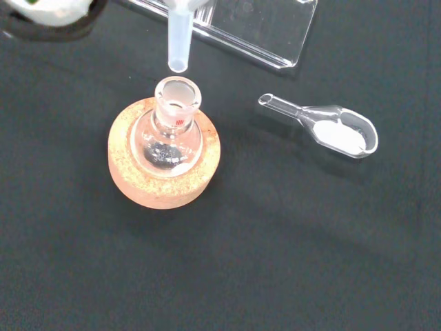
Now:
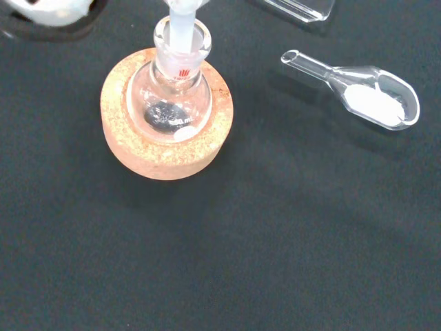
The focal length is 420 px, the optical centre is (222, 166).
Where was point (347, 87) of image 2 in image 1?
[315, 123]
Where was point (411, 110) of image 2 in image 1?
[371, 141]
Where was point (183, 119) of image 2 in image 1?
[179, 158]
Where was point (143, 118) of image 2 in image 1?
[145, 157]
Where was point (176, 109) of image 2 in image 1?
[173, 150]
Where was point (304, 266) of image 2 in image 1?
[286, 278]
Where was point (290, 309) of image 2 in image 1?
[276, 316]
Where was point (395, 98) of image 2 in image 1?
[357, 131]
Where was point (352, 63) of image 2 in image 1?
[319, 102]
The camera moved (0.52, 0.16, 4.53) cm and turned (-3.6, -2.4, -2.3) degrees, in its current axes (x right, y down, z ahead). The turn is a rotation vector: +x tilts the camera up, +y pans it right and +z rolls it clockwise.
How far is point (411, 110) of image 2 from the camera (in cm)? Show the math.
Same point in image 1: (371, 141)
Lens distortion: small
With the camera's turn undone = (371, 141) rotated by (3.6, 2.4, 2.3) degrees = (393, 120)
Shift in x = 393 − 411 = -18 px
Pixels from centre = 393 − 222 = 171 px
Depth = (focal length × move right − pixels from centre × move ahead) / shift = (420 × 0.52 − 171 × 4.53) / (-18) = (218.4 − 774.63) / (-18) = -556.23 / (-18) = 30.9 cm
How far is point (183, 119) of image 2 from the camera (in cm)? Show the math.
Same point in image 1: (179, 158)
Lens distortion: small
With the camera's turn undone = (179, 158) rotated by (3.6, 2.4, 2.3) degrees = (197, 130)
Shift in x = 197 − 183 = 14 px
Pixels from centre = 197 − 222 = -25 px
Depth = (focal length × move right − pixels from centre × move ahead) / shift = (420 × 0.52 − (-25) × 4.53) / 14 = (218.4 − (-113.25)) / 14 = 331.65 / 14 = 23.7 cm
